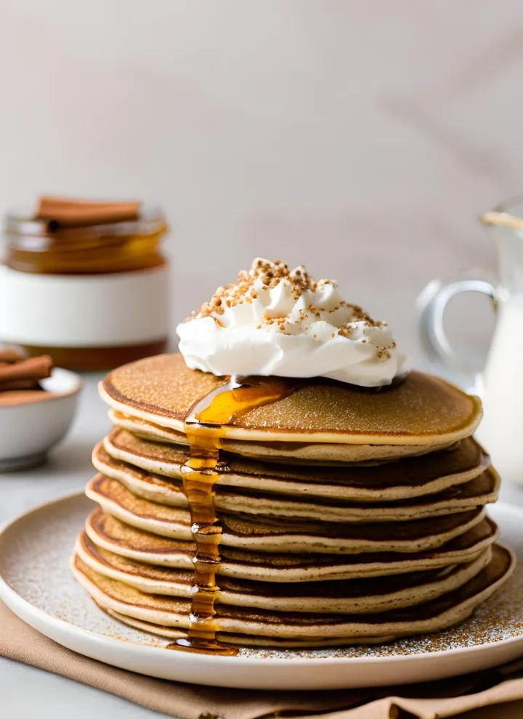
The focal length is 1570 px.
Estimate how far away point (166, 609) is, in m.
0.44
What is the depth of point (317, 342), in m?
0.46
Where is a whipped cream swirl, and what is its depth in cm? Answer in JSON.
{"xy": [288, 330], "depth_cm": 46.1}
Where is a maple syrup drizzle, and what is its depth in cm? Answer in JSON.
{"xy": [204, 495], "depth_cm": 43.8}
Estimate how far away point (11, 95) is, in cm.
101.1
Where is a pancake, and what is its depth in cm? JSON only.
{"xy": [304, 621], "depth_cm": 43.6}
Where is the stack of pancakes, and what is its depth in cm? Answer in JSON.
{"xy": [294, 511], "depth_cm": 43.5}
